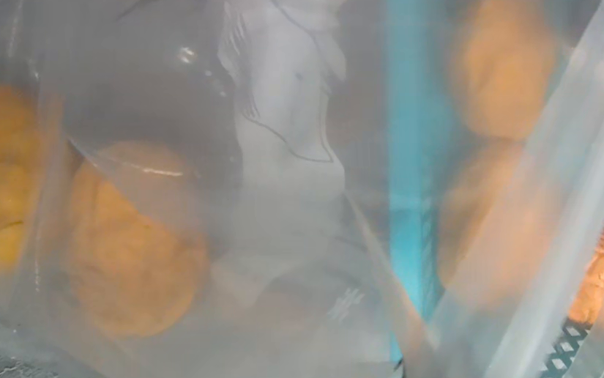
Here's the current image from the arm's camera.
[request] Farther one, the surface at (x=410, y=351) or the surface at (x=157, y=368)?
[reply] For the surface at (x=410, y=351) versus the surface at (x=157, y=368), the deeper object is the surface at (x=157, y=368).
[request] Tell me the distance between the camera and the surface at (x=166, y=365). Answer in metres.
[reply] From the viewpoint of this photo, the surface at (x=166, y=365) is 0.329m away.
[request] Checking: how far is the surface at (x=223, y=267) from my camera right now, in metres?
[reply] Measured from the camera, the surface at (x=223, y=267) is 0.319m away.
